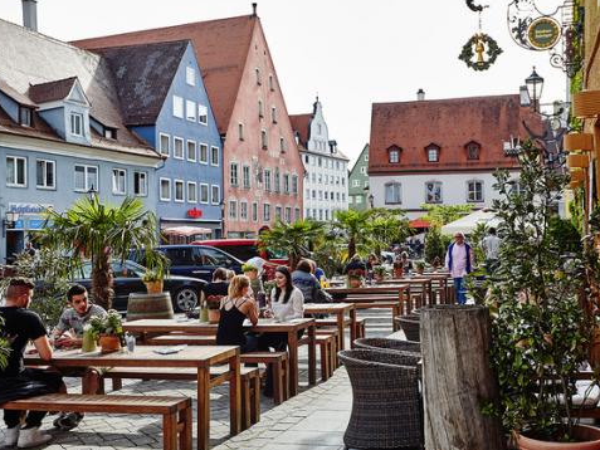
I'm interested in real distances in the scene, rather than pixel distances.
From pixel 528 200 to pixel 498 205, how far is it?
7.3 inches

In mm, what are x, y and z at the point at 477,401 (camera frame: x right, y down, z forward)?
(1038, 1034, 5080)

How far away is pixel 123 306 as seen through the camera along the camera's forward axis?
2017 centimetres

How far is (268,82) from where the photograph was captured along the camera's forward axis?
63638 mm

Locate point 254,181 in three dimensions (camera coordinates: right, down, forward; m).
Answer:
(-3.16, -3.03, 60.49)

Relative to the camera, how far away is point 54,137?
37.7 meters

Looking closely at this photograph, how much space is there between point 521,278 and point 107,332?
442 centimetres

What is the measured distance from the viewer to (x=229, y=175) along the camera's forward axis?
56.3 m

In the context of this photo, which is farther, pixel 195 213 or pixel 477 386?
pixel 195 213

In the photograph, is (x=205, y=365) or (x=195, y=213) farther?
(x=195, y=213)

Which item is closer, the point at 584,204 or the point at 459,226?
the point at 584,204

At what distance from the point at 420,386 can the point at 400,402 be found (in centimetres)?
39

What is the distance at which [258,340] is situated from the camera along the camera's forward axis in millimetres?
10421

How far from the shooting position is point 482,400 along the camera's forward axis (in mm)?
5076

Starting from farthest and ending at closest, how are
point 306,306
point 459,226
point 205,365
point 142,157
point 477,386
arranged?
point 142,157, point 459,226, point 306,306, point 205,365, point 477,386

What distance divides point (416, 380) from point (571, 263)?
203 centimetres

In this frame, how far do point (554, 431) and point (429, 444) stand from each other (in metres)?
0.81

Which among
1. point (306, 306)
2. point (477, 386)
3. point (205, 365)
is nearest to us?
point (477, 386)

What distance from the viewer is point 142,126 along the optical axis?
46674mm

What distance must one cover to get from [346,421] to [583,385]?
7.48ft

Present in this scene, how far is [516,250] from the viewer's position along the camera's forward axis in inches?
190

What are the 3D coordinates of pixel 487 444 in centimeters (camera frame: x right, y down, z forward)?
(110, 129, 510)

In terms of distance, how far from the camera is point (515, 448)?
637cm
